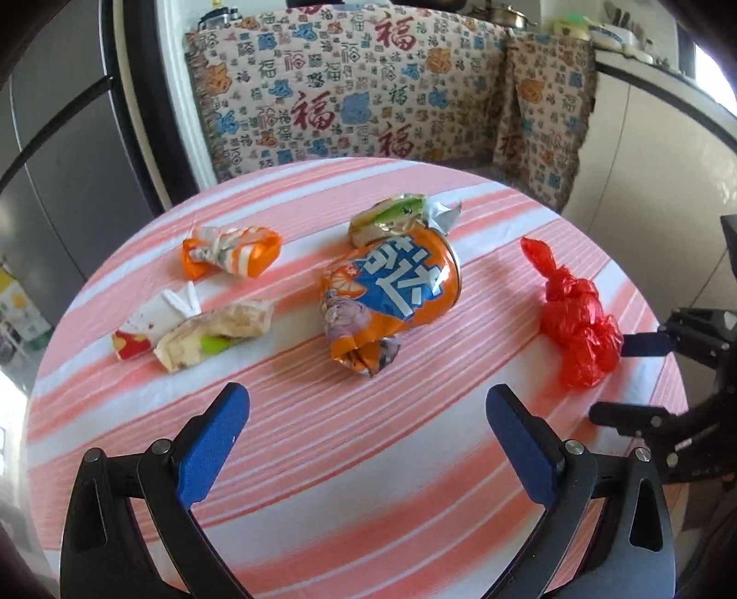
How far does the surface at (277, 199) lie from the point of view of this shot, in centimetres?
approximately 32.7 cm
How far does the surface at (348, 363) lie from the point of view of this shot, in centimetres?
approximately 15.0 cm
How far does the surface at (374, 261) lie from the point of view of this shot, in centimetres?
approximately 16.1 cm
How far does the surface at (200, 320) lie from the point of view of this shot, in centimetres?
approximately 16.1 cm
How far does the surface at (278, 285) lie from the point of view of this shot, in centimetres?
approximately 22.7 cm
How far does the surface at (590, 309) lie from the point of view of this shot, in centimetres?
approximately 14.5 cm
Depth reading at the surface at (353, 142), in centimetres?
approximately 76.1 cm
